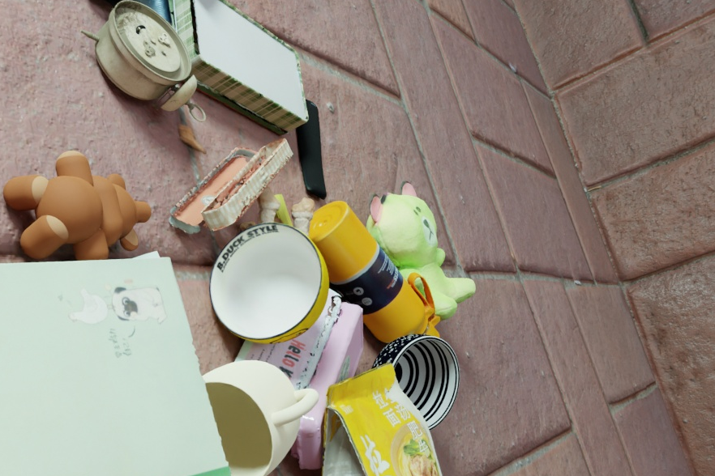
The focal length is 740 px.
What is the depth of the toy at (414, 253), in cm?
103.7
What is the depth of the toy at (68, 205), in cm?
61.2
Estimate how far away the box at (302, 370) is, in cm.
77.6
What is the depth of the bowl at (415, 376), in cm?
91.5
